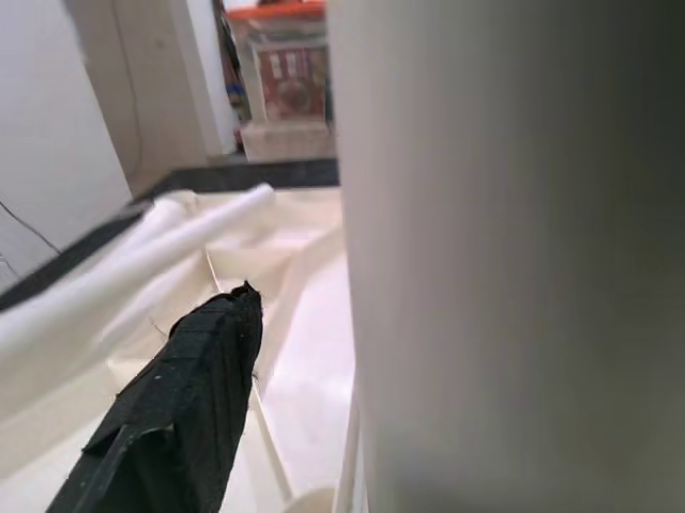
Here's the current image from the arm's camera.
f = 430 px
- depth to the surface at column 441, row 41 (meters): 0.05
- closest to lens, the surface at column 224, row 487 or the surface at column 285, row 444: surface at column 224, row 487
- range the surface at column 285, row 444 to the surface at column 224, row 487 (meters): 0.16
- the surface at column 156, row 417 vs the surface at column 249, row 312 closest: surface at column 156, row 417
